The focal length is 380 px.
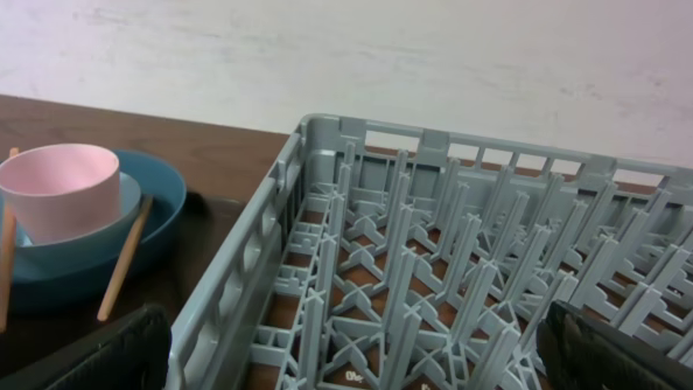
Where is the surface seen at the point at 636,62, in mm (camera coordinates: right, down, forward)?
(405, -185, 521)

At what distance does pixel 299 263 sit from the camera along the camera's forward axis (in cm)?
34.9

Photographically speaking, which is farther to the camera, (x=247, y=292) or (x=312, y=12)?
(x=312, y=12)

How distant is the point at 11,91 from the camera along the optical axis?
627mm

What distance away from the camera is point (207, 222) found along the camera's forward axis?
1.286 feet

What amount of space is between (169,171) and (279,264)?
0.157 meters

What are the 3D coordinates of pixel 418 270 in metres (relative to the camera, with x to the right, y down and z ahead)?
(0.067, 0.070, 0.353)

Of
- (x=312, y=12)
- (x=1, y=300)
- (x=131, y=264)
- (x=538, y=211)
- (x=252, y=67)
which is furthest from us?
(x=252, y=67)

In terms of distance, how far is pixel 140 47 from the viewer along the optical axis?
0.573 meters

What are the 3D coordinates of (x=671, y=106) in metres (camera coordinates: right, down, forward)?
(0.475, -0.129, 0.546)

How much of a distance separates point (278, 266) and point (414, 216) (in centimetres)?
17.3

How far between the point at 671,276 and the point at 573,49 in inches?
12.82

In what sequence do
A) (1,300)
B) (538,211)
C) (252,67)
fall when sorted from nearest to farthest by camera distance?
(1,300) → (538,211) → (252,67)

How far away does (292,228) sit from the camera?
1.213ft

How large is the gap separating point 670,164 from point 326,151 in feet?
1.812

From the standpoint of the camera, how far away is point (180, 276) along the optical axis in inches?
12.75

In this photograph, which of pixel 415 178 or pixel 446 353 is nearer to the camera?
pixel 446 353

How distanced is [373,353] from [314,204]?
0.652ft

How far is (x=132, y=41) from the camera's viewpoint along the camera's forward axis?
1.867 ft

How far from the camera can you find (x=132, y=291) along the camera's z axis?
30.4 cm

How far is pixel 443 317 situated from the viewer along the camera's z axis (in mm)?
315

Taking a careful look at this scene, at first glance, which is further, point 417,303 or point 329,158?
point 329,158

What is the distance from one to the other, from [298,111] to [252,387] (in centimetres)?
43.8
